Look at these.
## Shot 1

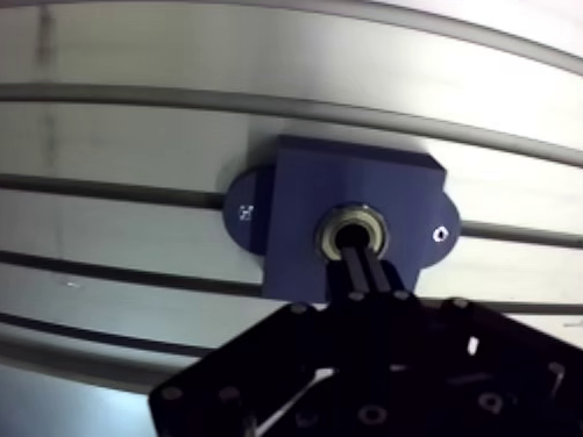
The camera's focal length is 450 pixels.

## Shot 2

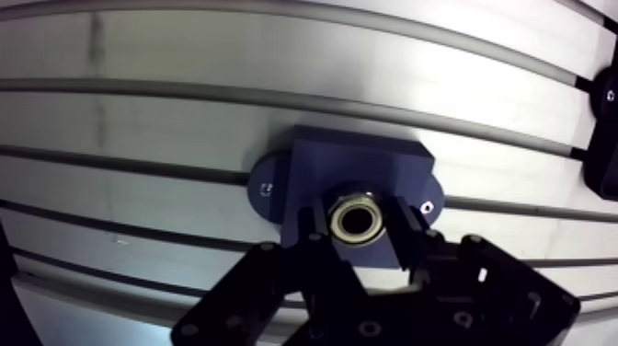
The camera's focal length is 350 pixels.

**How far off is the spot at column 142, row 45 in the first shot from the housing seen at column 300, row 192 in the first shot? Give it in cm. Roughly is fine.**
10

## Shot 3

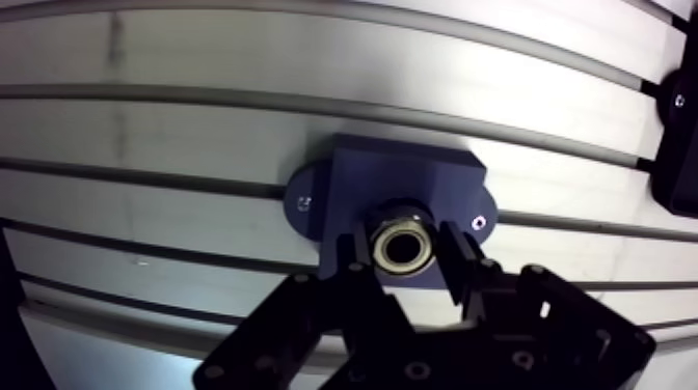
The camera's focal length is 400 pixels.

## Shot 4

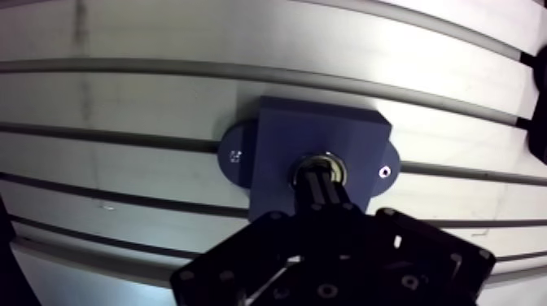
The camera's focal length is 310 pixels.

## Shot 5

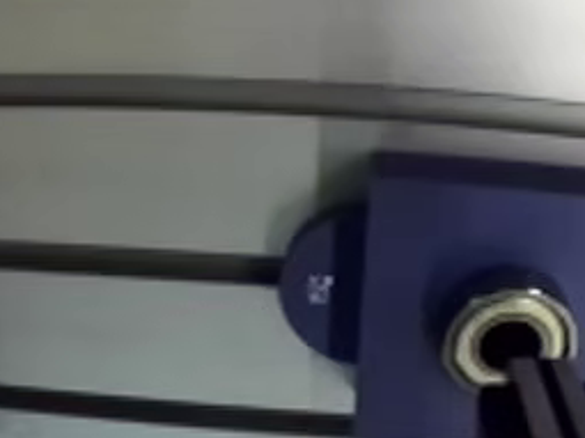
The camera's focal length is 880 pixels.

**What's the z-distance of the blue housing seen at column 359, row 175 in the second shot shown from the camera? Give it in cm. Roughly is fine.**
18

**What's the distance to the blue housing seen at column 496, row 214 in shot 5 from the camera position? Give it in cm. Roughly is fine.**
21

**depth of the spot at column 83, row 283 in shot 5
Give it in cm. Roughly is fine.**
26

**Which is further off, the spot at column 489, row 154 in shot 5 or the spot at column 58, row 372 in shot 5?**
spot at column 58, row 372 in shot 5

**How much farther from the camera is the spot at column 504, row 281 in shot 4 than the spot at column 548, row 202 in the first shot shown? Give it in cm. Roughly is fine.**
4

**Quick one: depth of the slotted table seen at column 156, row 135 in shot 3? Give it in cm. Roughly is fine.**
20

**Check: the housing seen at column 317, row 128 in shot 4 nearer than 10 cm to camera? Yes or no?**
no

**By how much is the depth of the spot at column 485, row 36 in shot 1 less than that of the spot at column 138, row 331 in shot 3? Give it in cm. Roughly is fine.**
7

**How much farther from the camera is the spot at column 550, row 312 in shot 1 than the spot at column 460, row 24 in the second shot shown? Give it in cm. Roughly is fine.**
9

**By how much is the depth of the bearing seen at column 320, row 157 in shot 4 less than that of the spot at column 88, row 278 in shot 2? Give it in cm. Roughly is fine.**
8

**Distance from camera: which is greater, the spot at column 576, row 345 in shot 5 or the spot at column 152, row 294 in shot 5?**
spot at column 152, row 294 in shot 5

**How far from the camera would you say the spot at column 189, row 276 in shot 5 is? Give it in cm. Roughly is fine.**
25

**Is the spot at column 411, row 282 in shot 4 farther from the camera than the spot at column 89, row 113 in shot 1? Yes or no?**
no

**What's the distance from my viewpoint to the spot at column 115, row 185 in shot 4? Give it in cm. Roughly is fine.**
21

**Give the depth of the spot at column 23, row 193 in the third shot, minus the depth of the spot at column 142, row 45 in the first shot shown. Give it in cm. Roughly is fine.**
3

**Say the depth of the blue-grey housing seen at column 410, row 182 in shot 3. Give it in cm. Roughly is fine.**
19

